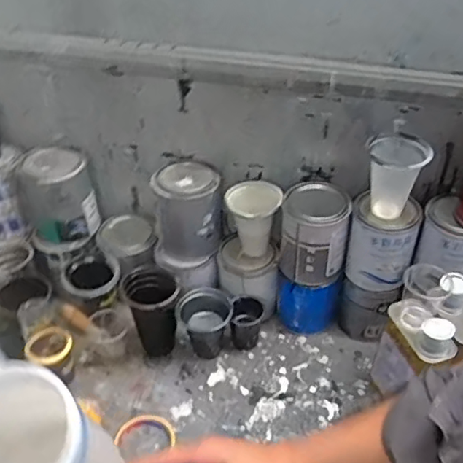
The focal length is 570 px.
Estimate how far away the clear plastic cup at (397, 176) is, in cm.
84.4
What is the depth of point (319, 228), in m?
0.89
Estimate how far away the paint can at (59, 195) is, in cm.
98.3
